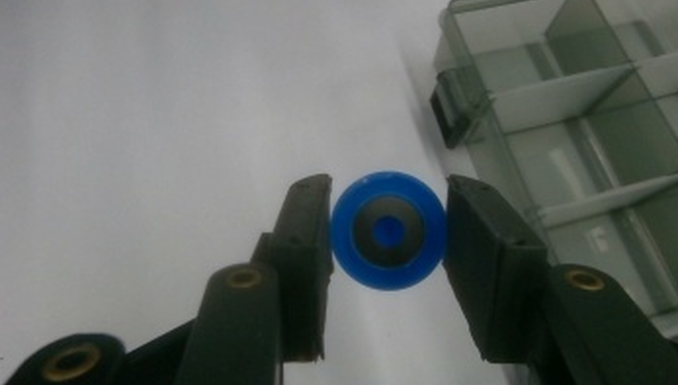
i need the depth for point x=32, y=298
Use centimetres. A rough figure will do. 18
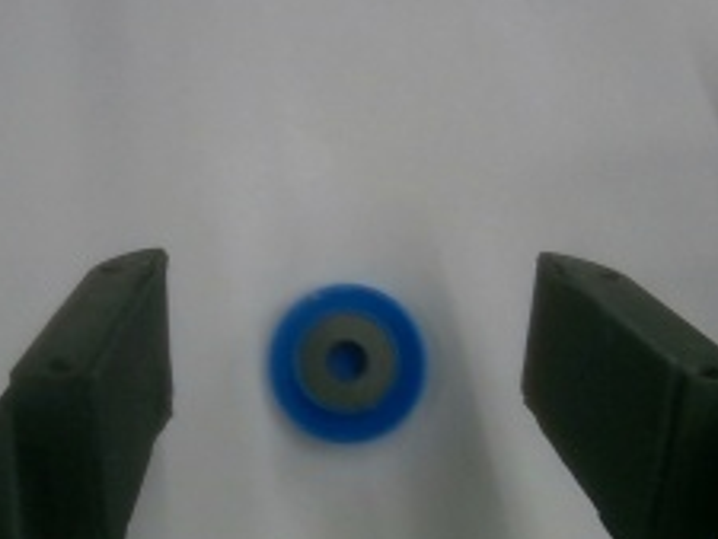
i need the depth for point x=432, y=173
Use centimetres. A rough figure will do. 15
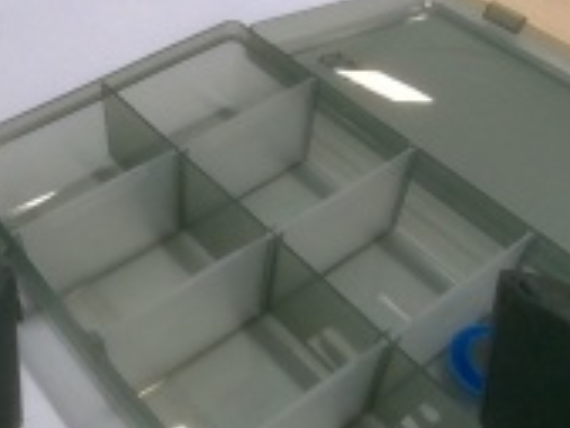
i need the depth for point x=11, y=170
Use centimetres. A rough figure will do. 26
